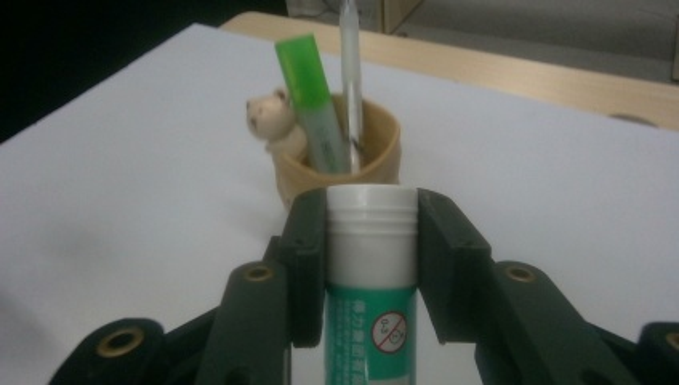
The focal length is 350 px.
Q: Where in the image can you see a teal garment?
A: Teal garment not found
Q: Guess how far point 84,275 is from the lens. In millimetres, please.
A: 253
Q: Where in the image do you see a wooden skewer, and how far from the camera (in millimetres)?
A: Not found
Q: From the camera, how far is point 85,331? In millimetres, please.
A: 226
Q: Find a green highlighter. Give the pixel, then the depth in millimetres.
A: 308,97, 199 millimeters
